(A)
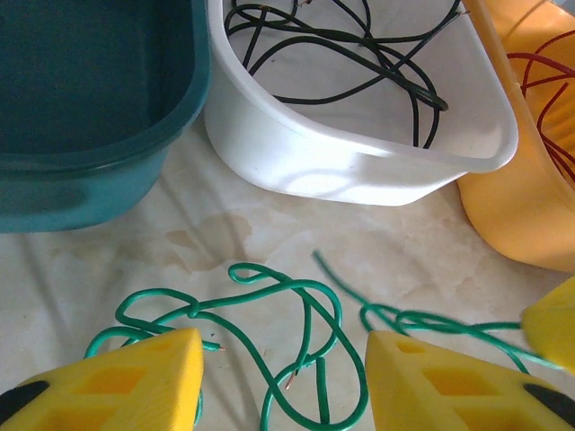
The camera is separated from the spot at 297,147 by 137 millimeters.
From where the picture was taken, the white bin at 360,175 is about 158 millimeters away.
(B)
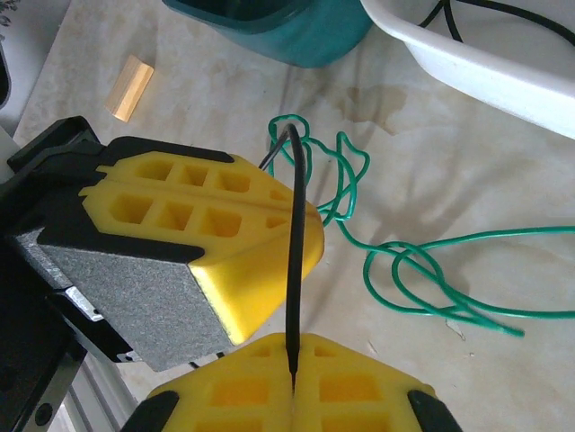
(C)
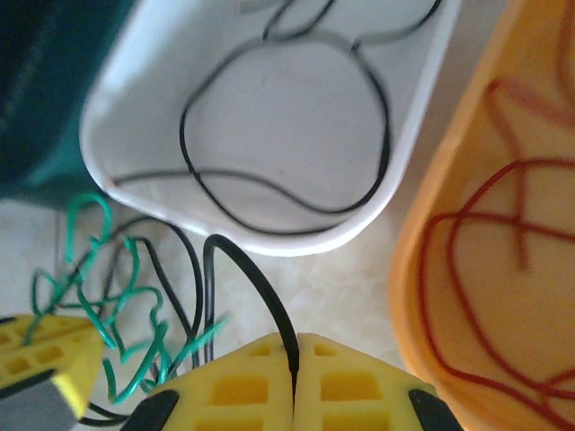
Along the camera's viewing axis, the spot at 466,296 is 174 millimeters out.
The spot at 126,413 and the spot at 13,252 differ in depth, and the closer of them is the spot at 126,413.
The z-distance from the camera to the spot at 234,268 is 210 millimeters.
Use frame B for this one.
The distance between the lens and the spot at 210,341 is 99 millimeters.
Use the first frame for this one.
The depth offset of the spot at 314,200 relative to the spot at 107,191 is 83 millimeters.
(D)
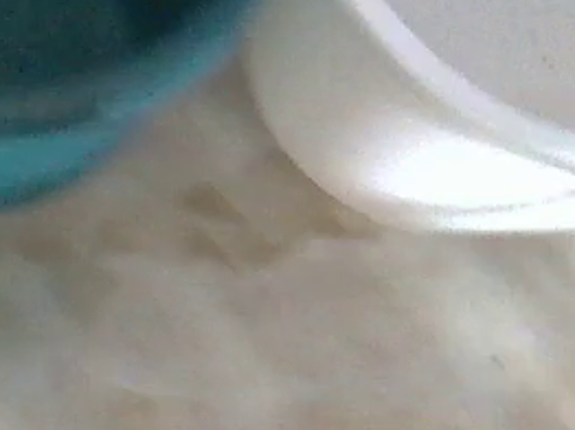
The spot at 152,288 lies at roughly 176 millimeters from the camera.
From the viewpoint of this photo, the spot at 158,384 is 169 millimeters away.
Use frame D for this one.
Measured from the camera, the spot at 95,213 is 177 millimeters away.
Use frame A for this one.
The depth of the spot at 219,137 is 162 millimeters.
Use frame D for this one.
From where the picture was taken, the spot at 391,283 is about 195 millimeters away.
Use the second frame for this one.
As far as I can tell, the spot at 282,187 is 109 millimeters from the camera.
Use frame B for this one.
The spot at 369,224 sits 198 millimeters from the camera.
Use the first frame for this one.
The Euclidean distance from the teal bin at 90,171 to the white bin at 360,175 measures 109 millimeters.
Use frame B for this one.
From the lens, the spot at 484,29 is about 176 millimeters away.
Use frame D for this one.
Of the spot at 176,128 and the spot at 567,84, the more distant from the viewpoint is the spot at 567,84.
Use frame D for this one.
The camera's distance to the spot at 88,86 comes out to 113 millimeters.
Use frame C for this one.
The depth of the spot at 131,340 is 214 millimeters.
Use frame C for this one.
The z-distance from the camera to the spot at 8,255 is 253 millimeters.
